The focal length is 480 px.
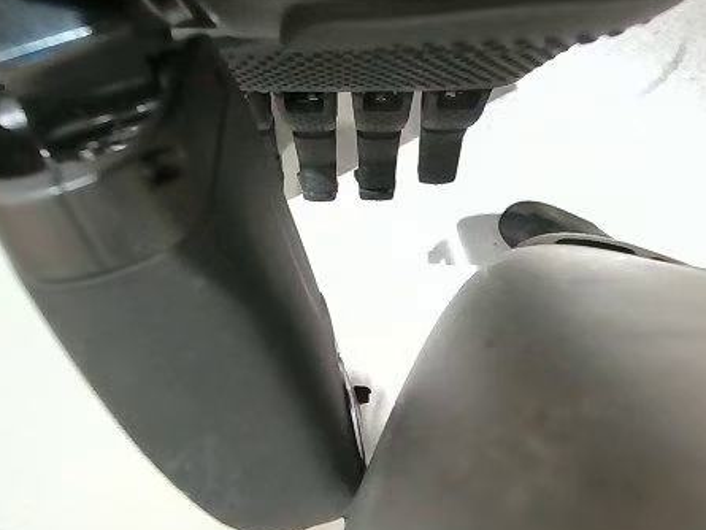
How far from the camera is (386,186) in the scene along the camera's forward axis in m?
0.188

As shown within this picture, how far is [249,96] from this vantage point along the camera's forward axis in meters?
0.119

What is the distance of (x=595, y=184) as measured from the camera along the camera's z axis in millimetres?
591

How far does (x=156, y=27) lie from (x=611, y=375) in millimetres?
98

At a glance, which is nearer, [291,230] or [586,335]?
[291,230]

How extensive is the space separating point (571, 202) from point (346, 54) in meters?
0.589

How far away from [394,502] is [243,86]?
8.0cm

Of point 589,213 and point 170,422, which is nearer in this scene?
point 170,422

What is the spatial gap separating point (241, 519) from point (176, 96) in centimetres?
7.1

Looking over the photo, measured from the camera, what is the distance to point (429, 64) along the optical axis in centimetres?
7.9

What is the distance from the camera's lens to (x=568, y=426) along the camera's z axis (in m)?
0.089

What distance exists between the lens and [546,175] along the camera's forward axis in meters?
0.604

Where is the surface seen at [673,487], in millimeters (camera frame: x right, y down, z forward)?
(50, 35, 74)

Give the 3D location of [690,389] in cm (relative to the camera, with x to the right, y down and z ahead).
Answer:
(6.5, 2.4, 9.3)

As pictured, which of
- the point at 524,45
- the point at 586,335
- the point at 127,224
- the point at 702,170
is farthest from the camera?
the point at 702,170

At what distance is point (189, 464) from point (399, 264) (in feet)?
1.941

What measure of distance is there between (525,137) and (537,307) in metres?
0.545

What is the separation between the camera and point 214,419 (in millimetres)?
68

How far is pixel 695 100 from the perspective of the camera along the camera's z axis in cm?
56.5

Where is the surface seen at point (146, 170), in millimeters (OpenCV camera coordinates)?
(-21, -10, 49)

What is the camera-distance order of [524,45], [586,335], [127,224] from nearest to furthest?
[127,224], [524,45], [586,335]

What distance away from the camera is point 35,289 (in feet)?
0.177

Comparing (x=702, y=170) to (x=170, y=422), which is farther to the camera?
(x=702, y=170)
